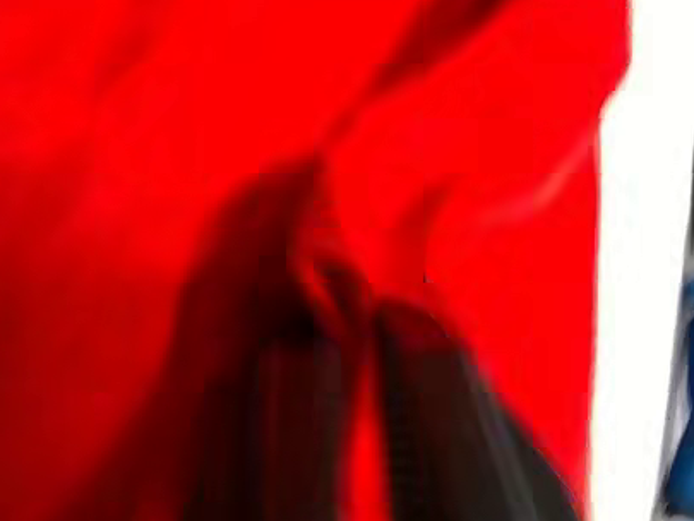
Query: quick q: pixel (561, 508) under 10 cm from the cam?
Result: yes
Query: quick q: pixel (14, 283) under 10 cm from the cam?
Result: yes
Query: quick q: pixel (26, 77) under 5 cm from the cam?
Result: no
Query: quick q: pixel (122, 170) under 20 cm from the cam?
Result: yes
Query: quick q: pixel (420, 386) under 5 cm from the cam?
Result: no
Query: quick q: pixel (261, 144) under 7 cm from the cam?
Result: no
